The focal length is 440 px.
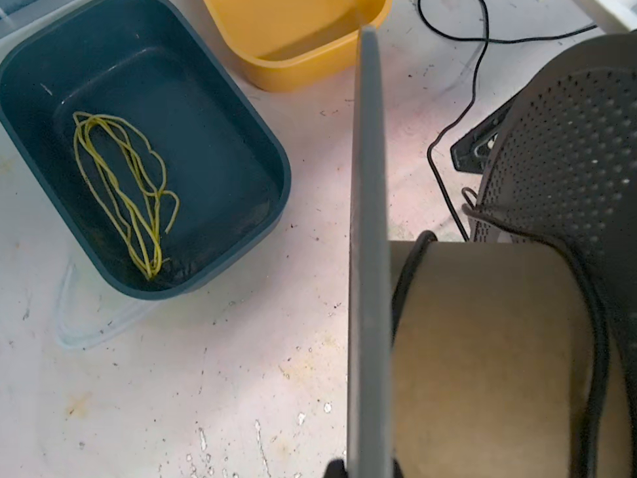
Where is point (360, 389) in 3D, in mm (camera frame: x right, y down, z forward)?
(7, 22, 70)

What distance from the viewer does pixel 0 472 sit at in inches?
15.09

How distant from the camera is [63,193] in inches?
14.69

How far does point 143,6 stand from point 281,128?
0.511ft

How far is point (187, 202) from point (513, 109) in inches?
12.84

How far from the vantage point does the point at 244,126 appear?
412 millimetres

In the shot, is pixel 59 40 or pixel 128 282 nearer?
pixel 128 282

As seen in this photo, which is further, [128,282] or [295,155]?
[295,155]

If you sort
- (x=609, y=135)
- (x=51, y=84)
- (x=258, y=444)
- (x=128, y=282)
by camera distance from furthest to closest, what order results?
(x=51, y=84) > (x=258, y=444) > (x=128, y=282) > (x=609, y=135)

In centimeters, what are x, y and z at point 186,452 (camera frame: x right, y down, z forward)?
(-10.6, 16.3, 38.2)

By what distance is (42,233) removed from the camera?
423 millimetres

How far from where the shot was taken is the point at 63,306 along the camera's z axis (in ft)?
1.341

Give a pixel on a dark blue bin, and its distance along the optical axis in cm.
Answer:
(67, 65), 41.9 cm

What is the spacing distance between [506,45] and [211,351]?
41.9cm

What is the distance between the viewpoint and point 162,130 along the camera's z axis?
1.433 feet

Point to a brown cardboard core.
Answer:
[483,391]

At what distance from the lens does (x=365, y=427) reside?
0.219ft

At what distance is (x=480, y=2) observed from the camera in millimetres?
471

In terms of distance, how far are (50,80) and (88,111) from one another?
0.121ft
